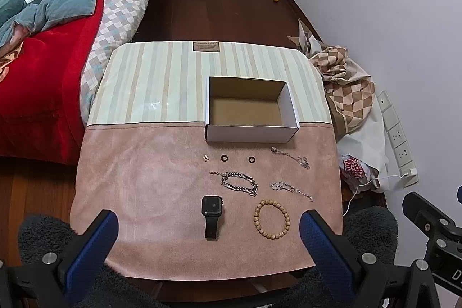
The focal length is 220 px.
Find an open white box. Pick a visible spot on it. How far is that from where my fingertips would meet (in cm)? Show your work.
Where the fingertips would meet: at (207, 204), depth ≈ 13.1 cm
Open white box: at (250, 109), depth ≈ 50.1 cm
Ahead = object depth − fingertip depth = 50.1 − 13.1 = 37.0 cm
Right of the fingertips ≈ 9.9 cm
Down from the fingertips ≈ -12.2 cm
Straight-line distance = √(ahead² + right² + down²) = √(37.0² + 9.9² + (-12.2)²) = 40.2 cm
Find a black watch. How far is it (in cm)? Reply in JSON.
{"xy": [212, 214], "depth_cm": 35.5}
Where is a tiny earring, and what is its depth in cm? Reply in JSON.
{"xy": [205, 157], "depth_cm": 44.7}
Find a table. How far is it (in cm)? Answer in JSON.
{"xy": [141, 176], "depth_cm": 42.5}
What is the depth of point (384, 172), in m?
0.70
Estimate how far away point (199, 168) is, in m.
0.44
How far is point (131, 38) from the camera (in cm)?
66.3
